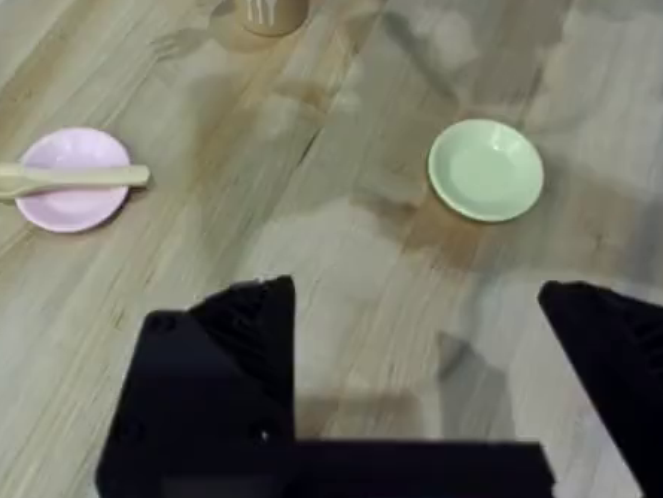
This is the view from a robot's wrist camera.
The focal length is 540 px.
(1) Would the pale yellow plate near x=486, y=169 be more than 600 millimetres from the camera in this shot?
Solution: no
(2) Can you tell if point x=438, y=266 is more than 280 millimetres away from the camera?
Solution: yes
(3) Please give distance of point x=32, y=246 from the pale yellow plate near x=486, y=169. Don't use digits.
Solution: three hundred seventeen millimetres
(4) Estimate the distance between the camera and the small pink plate near x=81, y=210. Don't use digits.
Solution: three hundred fifty-seven millimetres
(5) Guess how far the wooden spoon near x=63, y=176 is from the lens. Don't use digits.
Solution: three hundred fifty-six millimetres
(6) What is the direct line distance between the small pink plate near x=81, y=210 and point x=350, y=115? Don't use digits.
Solution: two hundred three millimetres
(7) Give the depth of the tan wooden container near x=270, y=3 relative to the camera. Don't use digits.
Solution: three hundred ninety-seven millimetres
